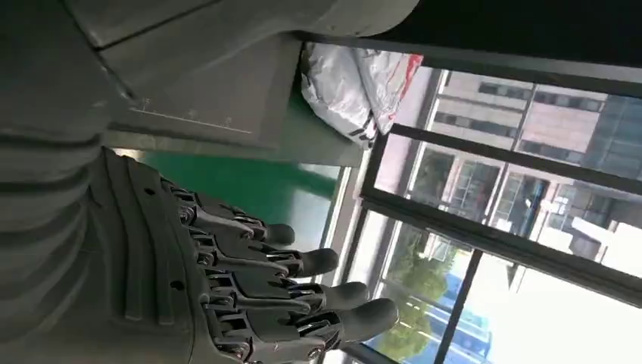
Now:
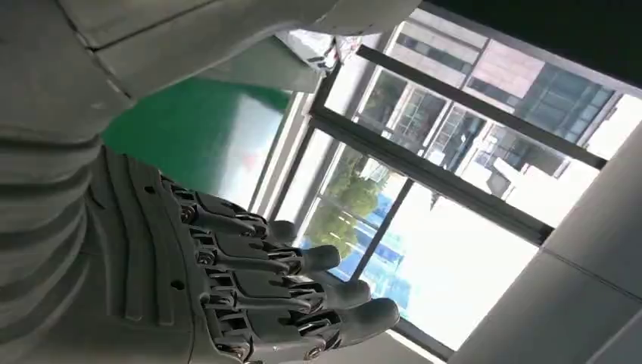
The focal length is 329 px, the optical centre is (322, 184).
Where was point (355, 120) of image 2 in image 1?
[407, 197]
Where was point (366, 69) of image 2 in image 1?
[409, 148]
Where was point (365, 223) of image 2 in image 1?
[436, 307]
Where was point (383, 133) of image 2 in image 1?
[439, 207]
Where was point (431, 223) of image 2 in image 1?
[514, 301]
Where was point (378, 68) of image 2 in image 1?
[422, 145]
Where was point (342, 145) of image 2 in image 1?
[398, 224]
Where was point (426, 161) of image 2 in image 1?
[492, 228]
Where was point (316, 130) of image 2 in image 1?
[369, 212]
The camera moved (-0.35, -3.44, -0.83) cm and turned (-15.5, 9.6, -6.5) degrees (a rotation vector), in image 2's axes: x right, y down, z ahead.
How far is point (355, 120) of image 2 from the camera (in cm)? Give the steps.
Same point in image 1: (407, 197)
Lens distortion: small
Without the rotation = (407, 197) rotated by (15.5, -9.6, 6.5) degrees = (354, 114)
Disparity in y = 114 - 120 = -6 px, too small to triangulate
Depth by eye: about 272.0 cm
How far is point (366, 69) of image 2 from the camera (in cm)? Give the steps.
Same point in image 1: (409, 148)
Lens distortion: small
Without the rotation = (409, 148) rotated by (15.5, -9.6, 6.5) degrees = (364, 63)
Disparity in y = 63 - 69 = -6 px, too small to triangulate
Depth by eye: about 263.8 cm
